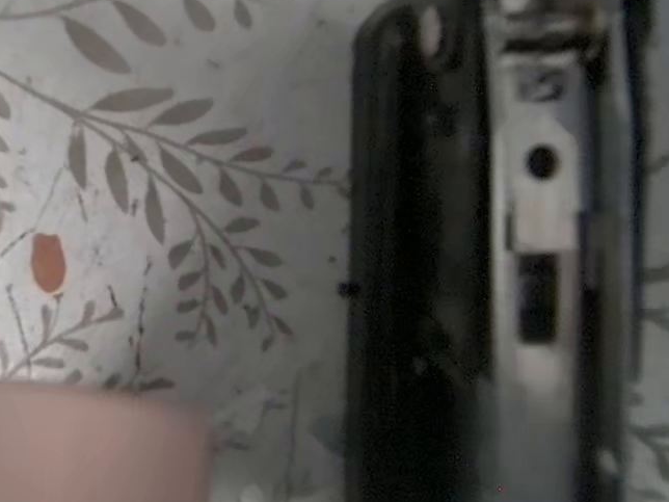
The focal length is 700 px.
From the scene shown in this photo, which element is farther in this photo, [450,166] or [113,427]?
[450,166]

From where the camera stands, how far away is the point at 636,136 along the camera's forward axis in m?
0.096

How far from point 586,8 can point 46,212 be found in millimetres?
81

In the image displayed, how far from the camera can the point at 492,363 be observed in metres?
0.099

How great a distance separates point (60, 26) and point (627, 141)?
81mm

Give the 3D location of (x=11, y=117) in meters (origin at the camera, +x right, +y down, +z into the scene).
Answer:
(-0.054, -0.021, 0.107)

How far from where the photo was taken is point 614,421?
0.102 metres

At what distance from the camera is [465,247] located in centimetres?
9.6

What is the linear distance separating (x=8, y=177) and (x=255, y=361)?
5.1 cm

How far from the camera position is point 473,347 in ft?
0.325

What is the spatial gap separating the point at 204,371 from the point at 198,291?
1.3 centimetres

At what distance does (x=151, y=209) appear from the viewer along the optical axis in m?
0.114

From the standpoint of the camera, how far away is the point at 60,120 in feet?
0.356

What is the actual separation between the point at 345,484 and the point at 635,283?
0.179ft

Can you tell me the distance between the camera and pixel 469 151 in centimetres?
9.2

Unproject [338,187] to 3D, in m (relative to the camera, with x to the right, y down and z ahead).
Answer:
(-0.001, -0.010, 0.119)

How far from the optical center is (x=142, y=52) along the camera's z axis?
109 millimetres

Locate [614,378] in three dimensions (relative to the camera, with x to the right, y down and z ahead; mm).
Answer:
(32, 14, 102)
